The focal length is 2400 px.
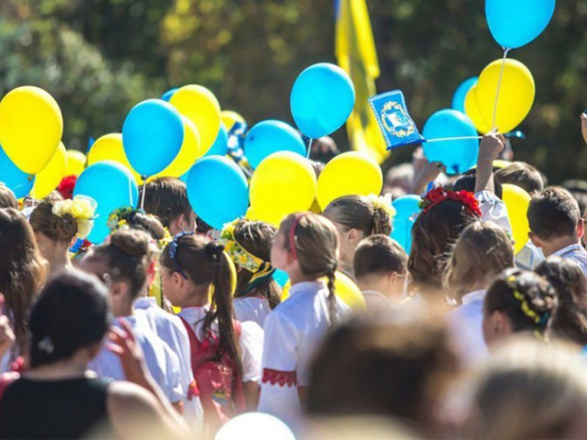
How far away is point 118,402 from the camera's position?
6.38 metres

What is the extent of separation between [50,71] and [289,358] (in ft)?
124

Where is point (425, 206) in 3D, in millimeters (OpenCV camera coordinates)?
(607, -62, 10978)

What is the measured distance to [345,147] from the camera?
42.1 metres

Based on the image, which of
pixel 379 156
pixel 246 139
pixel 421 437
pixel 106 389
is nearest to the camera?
pixel 421 437

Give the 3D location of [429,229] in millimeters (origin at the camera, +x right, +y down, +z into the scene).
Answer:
(600, 41, 10595)

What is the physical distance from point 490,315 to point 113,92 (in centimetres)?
4020

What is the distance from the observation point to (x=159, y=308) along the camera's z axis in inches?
364

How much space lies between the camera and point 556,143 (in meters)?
37.8

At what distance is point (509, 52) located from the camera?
37.2 meters

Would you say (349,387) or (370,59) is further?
(370,59)

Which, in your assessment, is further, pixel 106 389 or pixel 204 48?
pixel 204 48

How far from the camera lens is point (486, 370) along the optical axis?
4750mm

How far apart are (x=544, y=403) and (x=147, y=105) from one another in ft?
30.7

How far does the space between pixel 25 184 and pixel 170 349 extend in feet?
22.3

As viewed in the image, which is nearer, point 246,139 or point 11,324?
point 11,324

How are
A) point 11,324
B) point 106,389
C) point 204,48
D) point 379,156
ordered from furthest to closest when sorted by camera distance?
point 204,48 > point 379,156 > point 11,324 > point 106,389

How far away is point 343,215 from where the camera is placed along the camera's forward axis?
12.2m

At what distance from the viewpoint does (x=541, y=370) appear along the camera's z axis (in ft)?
15.2

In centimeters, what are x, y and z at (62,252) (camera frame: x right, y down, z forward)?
(-109, 15, 1133)

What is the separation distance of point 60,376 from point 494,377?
213 cm

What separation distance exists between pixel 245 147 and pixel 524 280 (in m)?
8.48

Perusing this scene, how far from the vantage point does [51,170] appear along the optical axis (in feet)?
53.1
